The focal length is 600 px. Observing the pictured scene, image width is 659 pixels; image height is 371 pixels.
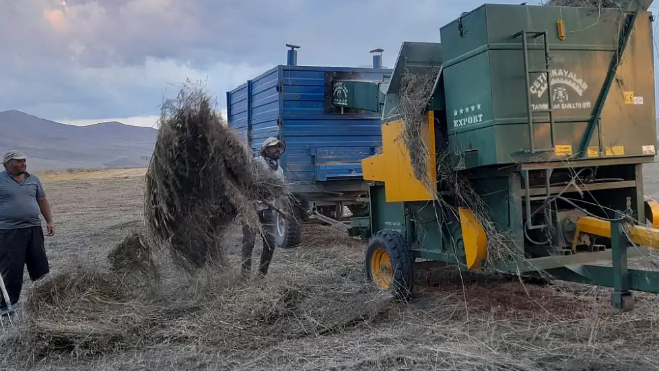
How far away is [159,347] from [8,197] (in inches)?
90.3

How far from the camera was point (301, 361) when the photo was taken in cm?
414

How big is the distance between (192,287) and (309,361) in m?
1.71

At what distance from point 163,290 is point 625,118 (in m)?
4.16

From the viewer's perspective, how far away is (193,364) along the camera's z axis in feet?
13.5

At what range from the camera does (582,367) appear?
12.6 feet

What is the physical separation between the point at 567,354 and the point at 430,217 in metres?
1.74

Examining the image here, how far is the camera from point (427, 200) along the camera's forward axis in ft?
16.9

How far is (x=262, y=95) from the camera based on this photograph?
10.1m

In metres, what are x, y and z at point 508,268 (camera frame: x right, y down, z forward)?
(1.34, 0.62, 4.52)

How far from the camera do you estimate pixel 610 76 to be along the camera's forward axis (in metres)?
4.68

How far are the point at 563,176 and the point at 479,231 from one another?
0.88m

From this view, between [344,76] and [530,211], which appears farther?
[344,76]

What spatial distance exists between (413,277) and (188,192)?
2.17m

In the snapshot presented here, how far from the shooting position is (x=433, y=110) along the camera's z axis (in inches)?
198

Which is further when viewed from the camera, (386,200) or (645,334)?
(386,200)

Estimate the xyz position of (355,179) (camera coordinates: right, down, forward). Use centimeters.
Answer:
(40, -9, 940)

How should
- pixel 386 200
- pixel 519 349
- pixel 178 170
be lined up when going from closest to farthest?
pixel 519 349
pixel 178 170
pixel 386 200

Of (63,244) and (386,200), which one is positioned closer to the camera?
(386,200)

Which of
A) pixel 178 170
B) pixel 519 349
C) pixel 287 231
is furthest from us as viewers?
pixel 287 231

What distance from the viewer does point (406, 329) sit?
15.7 feet

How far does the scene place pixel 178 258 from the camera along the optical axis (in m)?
5.31

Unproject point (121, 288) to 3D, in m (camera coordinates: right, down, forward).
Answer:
(-1.92, 0.95, 5.53)
